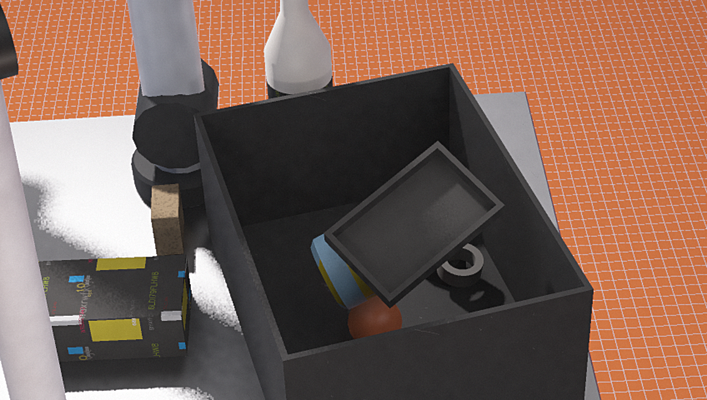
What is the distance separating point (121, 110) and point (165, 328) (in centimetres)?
195.3

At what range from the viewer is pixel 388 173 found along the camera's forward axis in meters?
1.775

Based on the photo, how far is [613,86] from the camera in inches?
136.68

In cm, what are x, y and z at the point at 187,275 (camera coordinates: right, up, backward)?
(-18.0, -8.2, -163.7)

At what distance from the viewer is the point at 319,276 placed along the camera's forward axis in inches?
66.47

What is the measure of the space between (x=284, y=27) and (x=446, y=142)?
24.3cm

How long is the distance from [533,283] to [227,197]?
32.9 cm

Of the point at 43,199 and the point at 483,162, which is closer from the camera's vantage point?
the point at 483,162

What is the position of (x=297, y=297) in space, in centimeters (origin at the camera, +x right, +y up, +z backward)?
(-6.2, -10.8, -166.2)

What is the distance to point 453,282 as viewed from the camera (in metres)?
1.636

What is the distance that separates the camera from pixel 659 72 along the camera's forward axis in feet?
11.504

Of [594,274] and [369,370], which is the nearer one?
[369,370]

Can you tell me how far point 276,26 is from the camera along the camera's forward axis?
168.8 centimetres

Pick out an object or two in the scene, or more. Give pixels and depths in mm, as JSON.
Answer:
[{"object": "tray", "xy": [413, 223], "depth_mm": 1522}, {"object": "box", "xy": [167, 219], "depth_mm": 1697}]

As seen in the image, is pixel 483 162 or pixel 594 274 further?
pixel 594 274

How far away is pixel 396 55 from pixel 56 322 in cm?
213.2

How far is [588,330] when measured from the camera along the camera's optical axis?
144.3 cm

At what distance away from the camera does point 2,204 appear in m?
1.011
